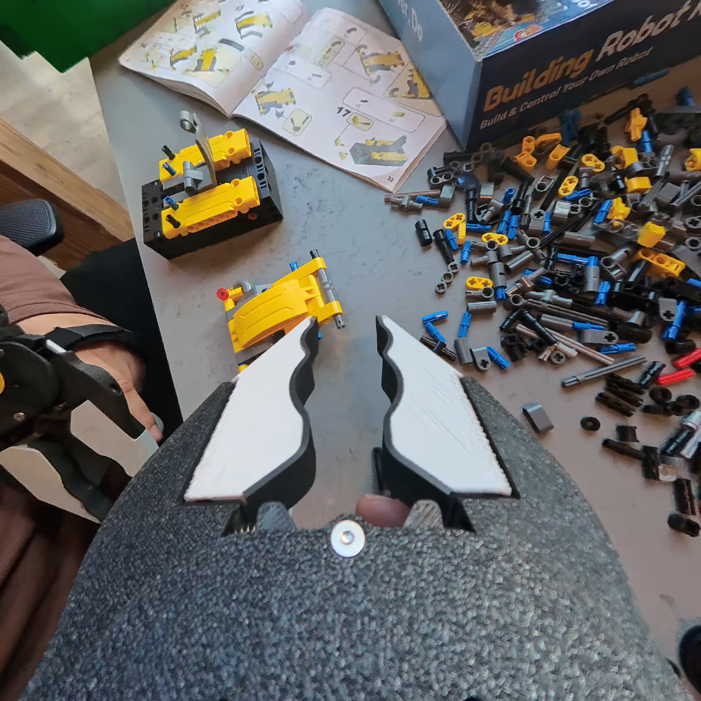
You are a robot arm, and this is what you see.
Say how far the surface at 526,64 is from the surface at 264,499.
248 mm
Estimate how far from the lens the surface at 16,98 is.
1681 mm
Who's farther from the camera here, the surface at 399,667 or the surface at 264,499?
the surface at 264,499
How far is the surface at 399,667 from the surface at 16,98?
2928 mm
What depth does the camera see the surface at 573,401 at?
163 mm
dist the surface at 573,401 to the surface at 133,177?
399 mm
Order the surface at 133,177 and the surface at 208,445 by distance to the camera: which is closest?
the surface at 208,445
